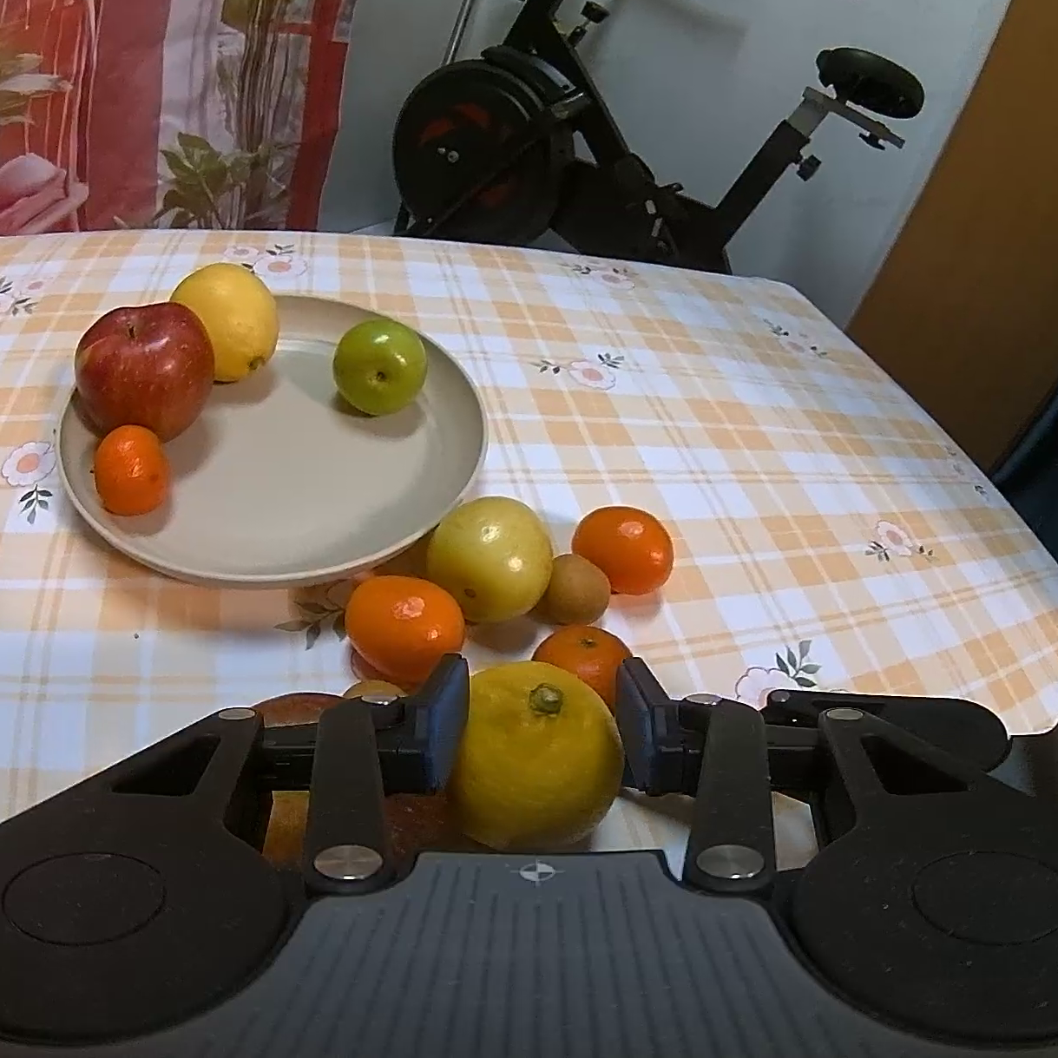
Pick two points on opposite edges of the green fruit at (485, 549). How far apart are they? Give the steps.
Real span ≈ 4.4 cm
Opposite edges: (451, 513), (536, 603)
Span in the image = √((536 − 451)² + (603 − 513)²) = 124 px
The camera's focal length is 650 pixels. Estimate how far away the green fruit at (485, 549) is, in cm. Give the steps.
Depth = focal length × real span / span in the image = 650 × 4.4 / 124 = 23.1 cm
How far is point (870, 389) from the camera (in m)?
0.516
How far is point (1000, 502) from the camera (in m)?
0.455
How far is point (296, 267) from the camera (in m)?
0.406
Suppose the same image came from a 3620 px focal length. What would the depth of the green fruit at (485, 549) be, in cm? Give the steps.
Depth = focal length × real span / span in the image = 3620 × 4.4 / 124 = 128.5 cm
